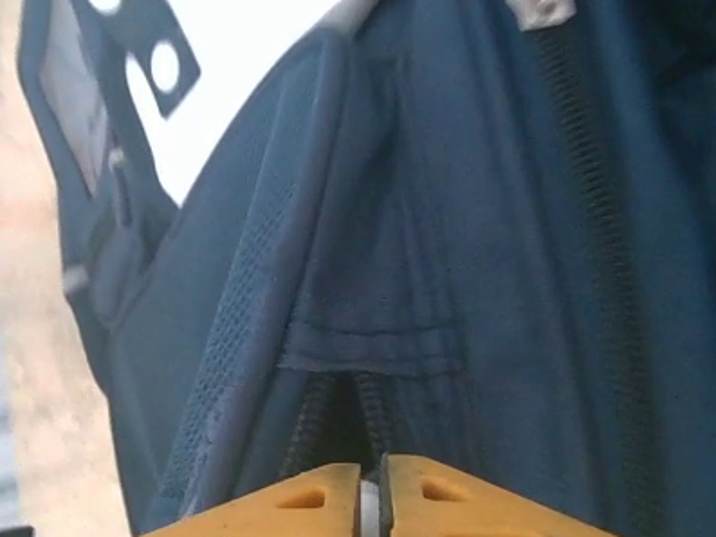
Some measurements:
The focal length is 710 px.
| more distant of the surface at (460, 516) / the surface at (623, 145) | the surface at (623, 145) |
| measured distance the surface at (541, 534) to the surface at (623, 145) | 2.9 inches |
| the surface at (343, 292) → the surface at (520, 89) length | 1.9 inches |
| measured distance the surface at (502, 83) to the surface at (426, 29) | 0.8 inches |
